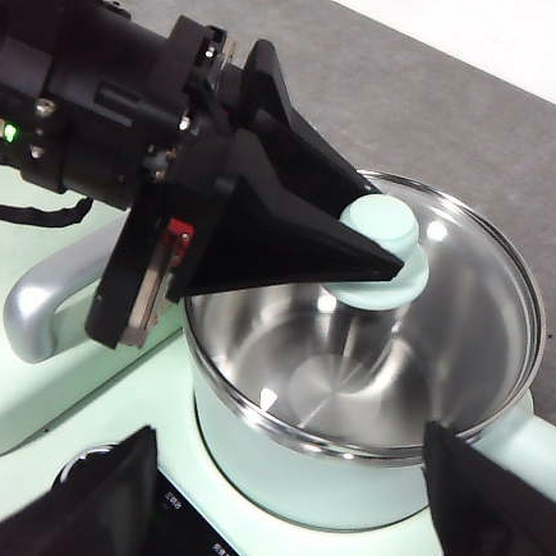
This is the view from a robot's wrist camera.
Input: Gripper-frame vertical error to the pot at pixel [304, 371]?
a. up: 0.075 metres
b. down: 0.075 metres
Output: b. down: 0.075 metres
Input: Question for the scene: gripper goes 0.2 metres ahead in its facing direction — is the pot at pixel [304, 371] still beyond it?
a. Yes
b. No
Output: b. No
